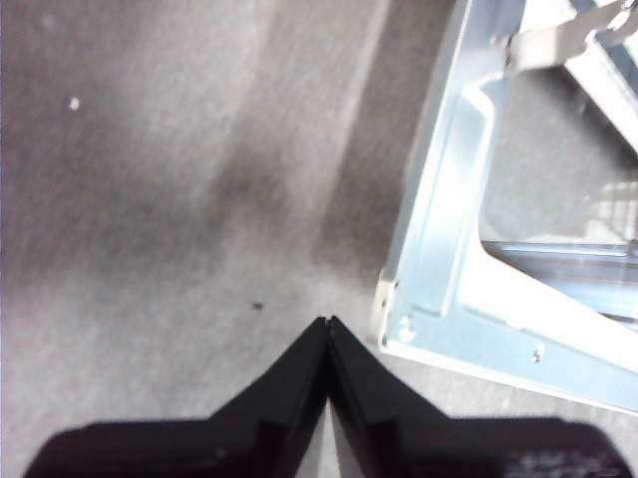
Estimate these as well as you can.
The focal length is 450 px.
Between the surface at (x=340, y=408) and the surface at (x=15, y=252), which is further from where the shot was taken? surface at (x=15, y=252)
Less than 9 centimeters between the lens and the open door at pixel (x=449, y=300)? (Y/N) N.
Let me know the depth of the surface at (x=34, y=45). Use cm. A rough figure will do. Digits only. 12
